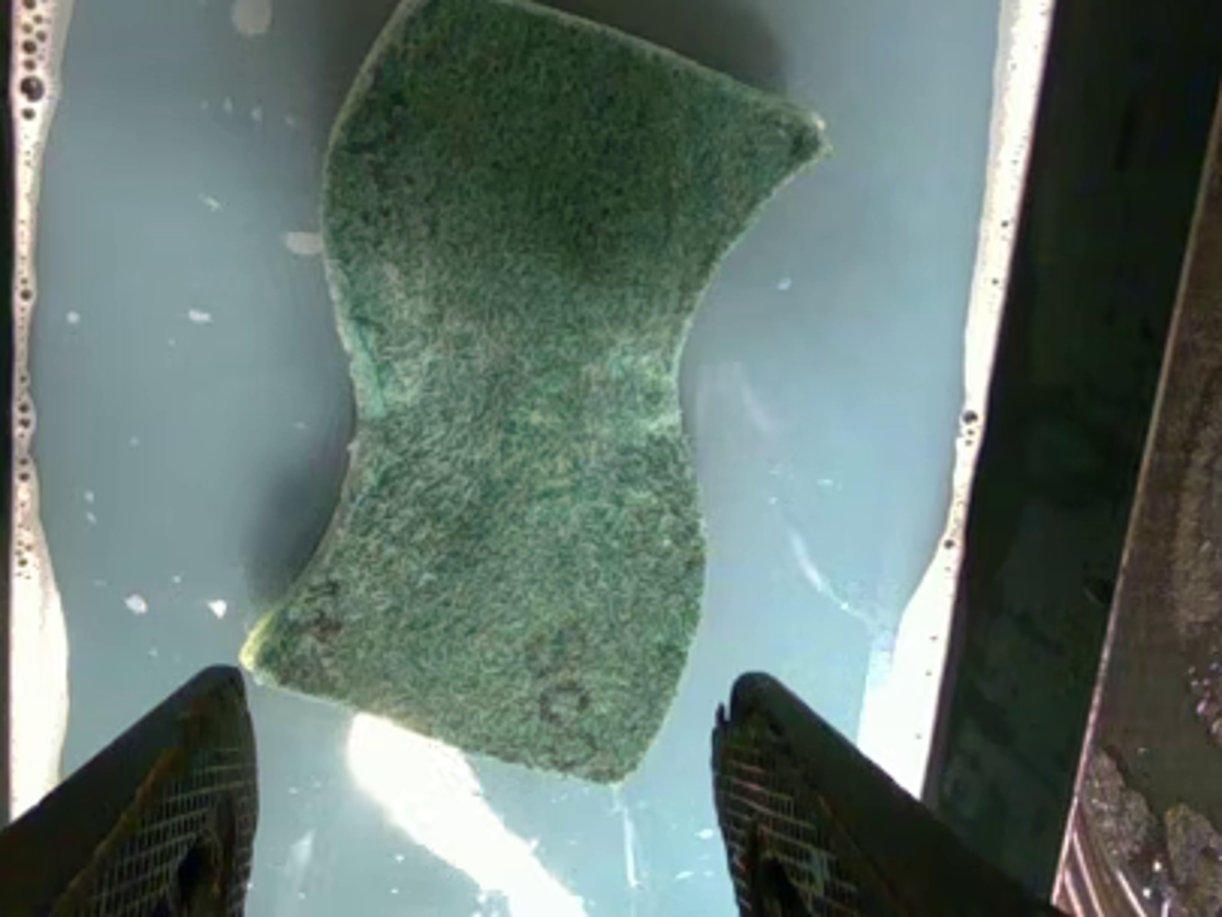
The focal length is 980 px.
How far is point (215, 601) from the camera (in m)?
0.179
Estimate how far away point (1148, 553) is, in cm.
19.3
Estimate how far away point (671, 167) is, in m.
0.145
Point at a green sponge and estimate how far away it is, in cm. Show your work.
Pixel: (556, 164)
Opposite edges: (421, 731), (606, 31)
Apparent span = √((606 − 421)² + (731 − 31)²) = 724 px
True span ≈ 11.1 cm
Distance = focal length × true span / apparent span = 980 × 11.1 / 724 = 15.0 cm
